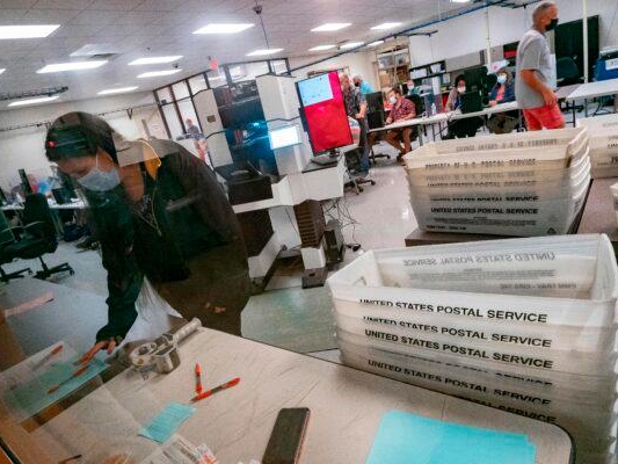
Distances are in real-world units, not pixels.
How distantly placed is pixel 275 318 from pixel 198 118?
176cm

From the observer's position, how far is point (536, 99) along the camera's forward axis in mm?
2845

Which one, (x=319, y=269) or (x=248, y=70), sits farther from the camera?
(x=248, y=70)

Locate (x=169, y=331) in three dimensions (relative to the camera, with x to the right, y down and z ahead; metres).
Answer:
(-0.39, 0.28, 1.01)

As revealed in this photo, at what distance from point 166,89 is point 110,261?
0.80 m

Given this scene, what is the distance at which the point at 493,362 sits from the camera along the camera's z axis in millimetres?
560

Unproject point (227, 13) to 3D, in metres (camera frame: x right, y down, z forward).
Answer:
(-1.25, -3.37, 5.59)

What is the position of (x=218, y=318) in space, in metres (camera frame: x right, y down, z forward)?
(-0.39, 0.37, 1.56)

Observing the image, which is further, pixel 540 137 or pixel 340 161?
pixel 340 161

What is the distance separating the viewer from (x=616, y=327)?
47 centimetres

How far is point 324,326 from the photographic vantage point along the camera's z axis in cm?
229

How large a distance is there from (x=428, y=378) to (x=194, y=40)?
7366 mm

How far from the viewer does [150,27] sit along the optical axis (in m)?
5.08

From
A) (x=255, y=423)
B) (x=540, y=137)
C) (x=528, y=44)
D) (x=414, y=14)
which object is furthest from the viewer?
(x=414, y=14)

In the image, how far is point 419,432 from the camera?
553 millimetres

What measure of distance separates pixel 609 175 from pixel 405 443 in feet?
4.09

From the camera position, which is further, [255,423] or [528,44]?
[528,44]

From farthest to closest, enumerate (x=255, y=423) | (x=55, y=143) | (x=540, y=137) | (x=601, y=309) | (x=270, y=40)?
(x=270, y=40) → (x=540, y=137) → (x=55, y=143) → (x=255, y=423) → (x=601, y=309)

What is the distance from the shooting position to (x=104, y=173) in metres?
0.95

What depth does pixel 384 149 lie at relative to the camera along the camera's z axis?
843cm

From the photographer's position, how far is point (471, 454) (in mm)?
499

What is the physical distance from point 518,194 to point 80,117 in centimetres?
108

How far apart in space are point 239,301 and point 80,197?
88cm
